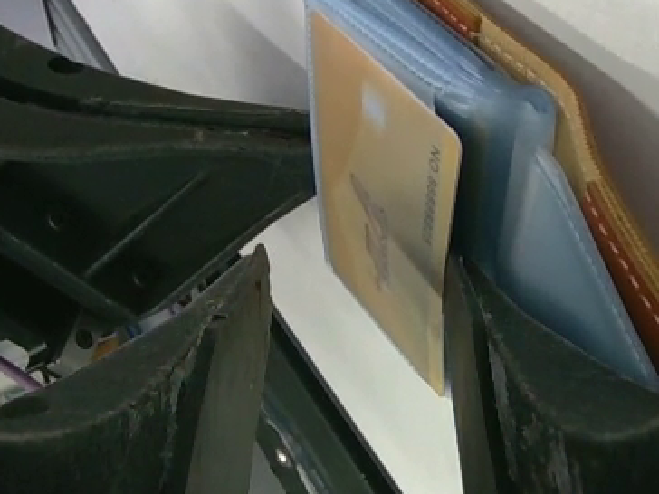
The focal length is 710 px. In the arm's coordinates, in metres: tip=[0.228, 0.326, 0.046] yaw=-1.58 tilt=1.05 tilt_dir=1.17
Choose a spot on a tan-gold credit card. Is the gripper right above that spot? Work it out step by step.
Tan-gold credit card: at (386, 152)
Where the gripper would land: (398, 253)
Error right in the picture ≈ -0.002 m
Error up in the picture ≈ 0.025 m
Picture right, in the arm's axes = (cos(yaw), sin(yaw)) = (cos(-1.58), sin(-1.58)) = (-0.009, -1.000)
Picture up, in the arm's axes = (-sin(yaw), cos(yaw)) = (1.000, -0.009)
Move = error right × picture right + error up × picture up = -0.002 × (-0.009, -1.000) + 0.025 × (1.000, -0.009) = (0.025, 0.002) m
New position = tip + move = (0.228, 0.326) + (0.025, 0.002) = (0.253, 0.328) m
Distance to move = √(0.025² + 0.002²) = 0.025 m
Lined up (within 0.02 m)? 0.025 ≥ 0.02, so no
